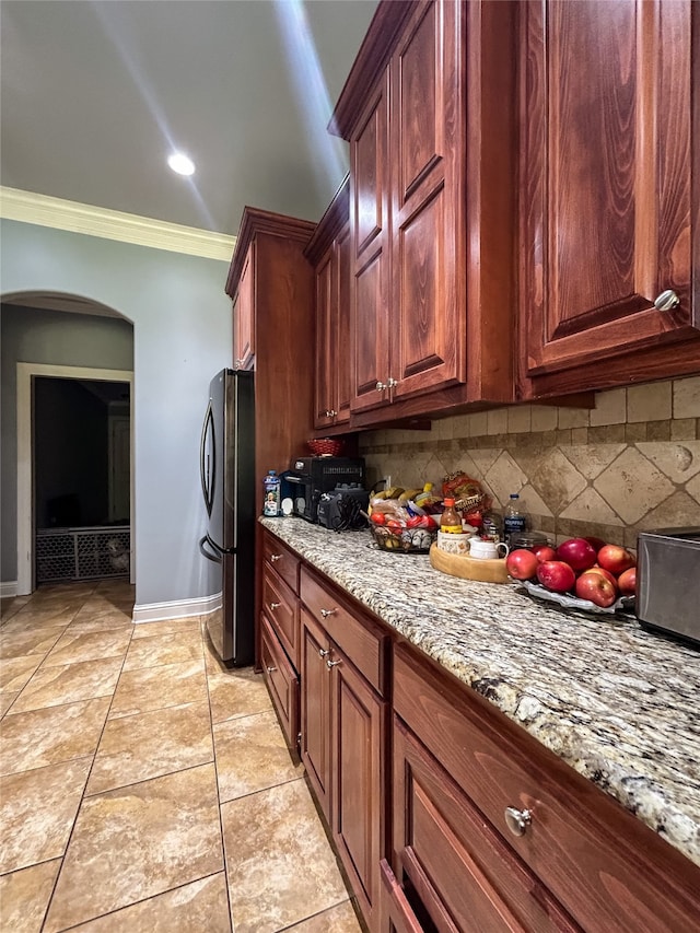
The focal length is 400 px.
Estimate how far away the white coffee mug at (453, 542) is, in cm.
106.1
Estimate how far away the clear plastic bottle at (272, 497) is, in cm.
219.5
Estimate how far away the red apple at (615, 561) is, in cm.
84.9
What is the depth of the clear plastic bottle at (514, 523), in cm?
118.6
